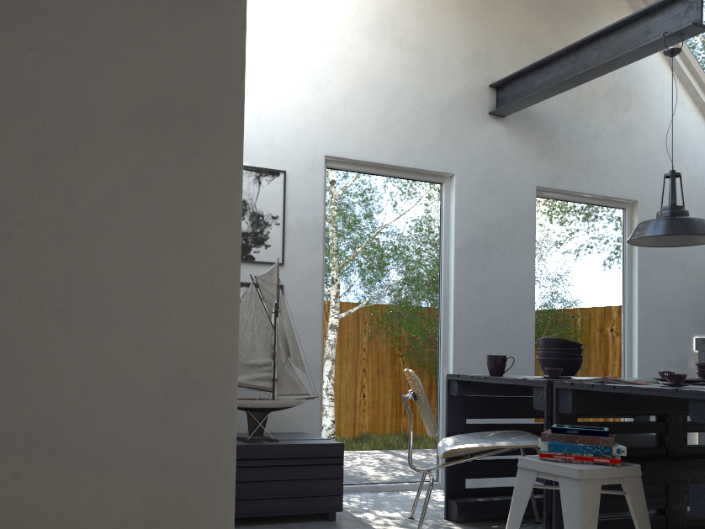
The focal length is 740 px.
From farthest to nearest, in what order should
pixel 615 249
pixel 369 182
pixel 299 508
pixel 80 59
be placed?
pixel 615 249, pixel 369 182, pixel 299 508, pixel 80 59

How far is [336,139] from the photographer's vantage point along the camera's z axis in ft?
15.6

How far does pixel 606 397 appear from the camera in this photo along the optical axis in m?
3.37

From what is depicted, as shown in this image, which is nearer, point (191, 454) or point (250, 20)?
point (191, 454)

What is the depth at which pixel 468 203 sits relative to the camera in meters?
5.19

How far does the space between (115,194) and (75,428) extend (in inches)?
29.3

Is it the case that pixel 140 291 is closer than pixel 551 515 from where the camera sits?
Yes

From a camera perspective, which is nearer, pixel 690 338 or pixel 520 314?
pixel 520 314

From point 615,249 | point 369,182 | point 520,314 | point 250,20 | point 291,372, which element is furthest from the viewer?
point 615,249

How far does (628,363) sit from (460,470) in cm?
236

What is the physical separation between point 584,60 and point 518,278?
149 cm

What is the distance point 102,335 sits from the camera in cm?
222

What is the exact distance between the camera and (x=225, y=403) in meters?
2.39

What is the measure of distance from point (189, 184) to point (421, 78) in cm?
303

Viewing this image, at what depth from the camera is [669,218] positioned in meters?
3.89

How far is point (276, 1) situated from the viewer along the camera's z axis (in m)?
4.65

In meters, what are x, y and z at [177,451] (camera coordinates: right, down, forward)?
(-0.57, 0.60, 2.30)

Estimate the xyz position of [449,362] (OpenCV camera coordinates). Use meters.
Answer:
(0.64, 0.66, 5.04)

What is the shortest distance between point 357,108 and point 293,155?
22.5 inches

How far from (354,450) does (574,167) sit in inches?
105

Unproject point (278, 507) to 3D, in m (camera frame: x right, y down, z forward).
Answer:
(-0.38, 1.24, 3.65)

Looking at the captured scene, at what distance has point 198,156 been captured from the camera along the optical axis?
244 cm

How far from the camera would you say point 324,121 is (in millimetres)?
4725
